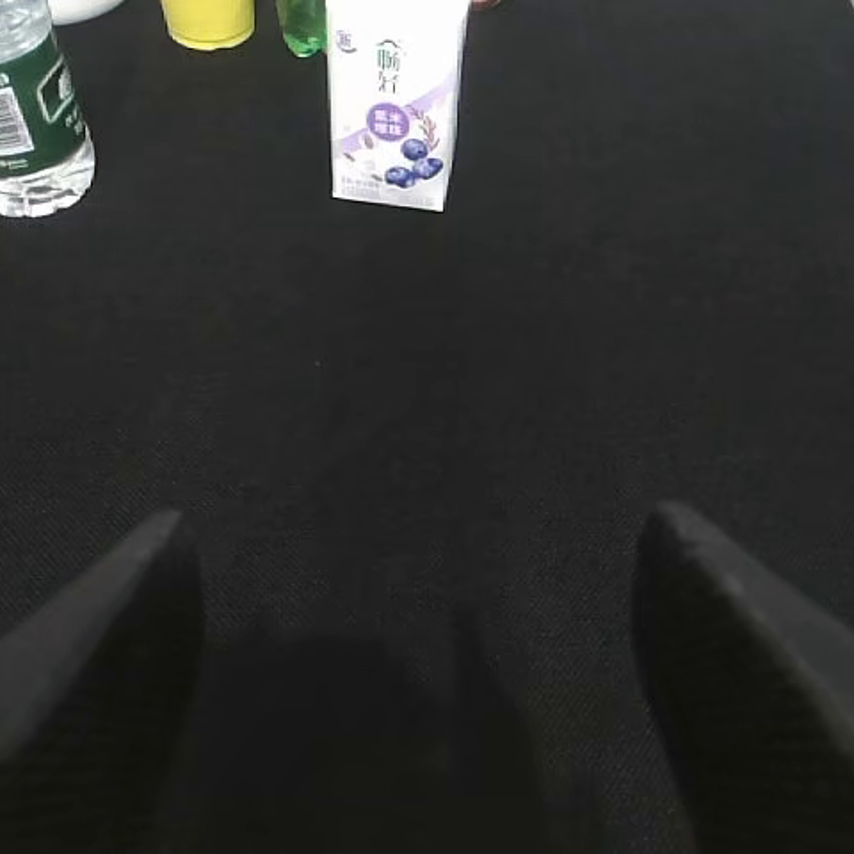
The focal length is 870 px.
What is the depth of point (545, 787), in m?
0.241
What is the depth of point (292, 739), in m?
0.245
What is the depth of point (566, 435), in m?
0.317
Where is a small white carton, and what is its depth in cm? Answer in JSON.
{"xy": [395, 52], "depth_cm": 33.0}
